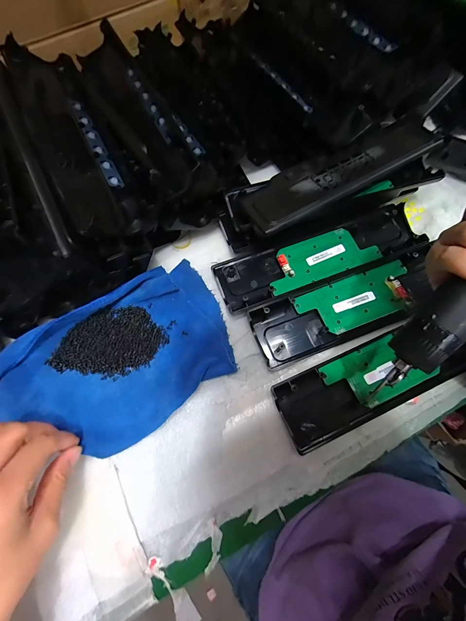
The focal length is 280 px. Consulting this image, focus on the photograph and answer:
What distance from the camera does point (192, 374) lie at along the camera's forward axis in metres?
0.282

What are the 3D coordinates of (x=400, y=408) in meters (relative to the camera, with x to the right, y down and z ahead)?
(0.170, 0.100, 0.282)

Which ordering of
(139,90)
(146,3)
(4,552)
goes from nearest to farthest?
(4,552) < (139,90) < (146,3)

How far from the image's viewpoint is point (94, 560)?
0.242m

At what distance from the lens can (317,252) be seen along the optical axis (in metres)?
0.326

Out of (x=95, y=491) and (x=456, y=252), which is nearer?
(x=456, y=252)

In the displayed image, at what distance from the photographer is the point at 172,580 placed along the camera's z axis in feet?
0.793

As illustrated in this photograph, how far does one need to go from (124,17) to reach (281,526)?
117.3 centimetres

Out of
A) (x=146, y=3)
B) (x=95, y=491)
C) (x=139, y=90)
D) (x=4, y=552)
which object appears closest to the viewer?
(x=4, y=552)

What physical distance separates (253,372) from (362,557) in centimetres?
23.6

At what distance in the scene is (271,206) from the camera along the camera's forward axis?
0.294m

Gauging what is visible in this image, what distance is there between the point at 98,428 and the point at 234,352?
15.2cm

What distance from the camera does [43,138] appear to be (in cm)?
26.4

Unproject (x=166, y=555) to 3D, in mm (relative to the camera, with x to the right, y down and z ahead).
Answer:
(-59, 219, 247)

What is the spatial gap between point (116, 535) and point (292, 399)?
0.199 m

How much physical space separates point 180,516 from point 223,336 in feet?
0.559

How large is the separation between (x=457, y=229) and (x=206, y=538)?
31.9 centimetres

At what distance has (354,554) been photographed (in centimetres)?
30.6

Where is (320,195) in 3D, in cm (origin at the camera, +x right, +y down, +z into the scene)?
(9.3, -12.2, 29.5)

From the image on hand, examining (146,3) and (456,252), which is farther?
(146,3)

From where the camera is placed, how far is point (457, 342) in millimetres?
179

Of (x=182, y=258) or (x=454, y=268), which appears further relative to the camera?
(x=182, y=258)

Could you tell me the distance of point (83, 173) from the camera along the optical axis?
275 millimetres
